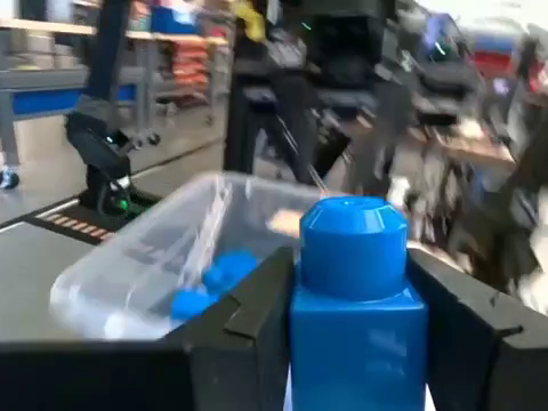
<question>From where this photo was taken, how far away is the blue block at (352, 247) (inches)?</question>
<answer>roughly 3.2 inches</answer>
<question>What's the camera's distance to the spot at (371, 72) (inches)?</question>
<answer>roughly 10.4 inches</answer>
<question>The spot at (42, 297) is how far from the blue block at (352, 247) (inches)?</question>
<answer>roughly 78.8 inches</answer>
<question>What's the depth of the spot at (42, 297) in this frame (inches)?</question>
<answer>roughly 68.6 inches</answer>
<question>Under 130 inches from the camera, the spot at (21, 331)?</question>
<answer>yes</answer>
<question>Of the spot at (516, 244) and the spot at (337, 49), which sits deeper in the scene?</question>
<answer>the spot at (516, 244)</answer>
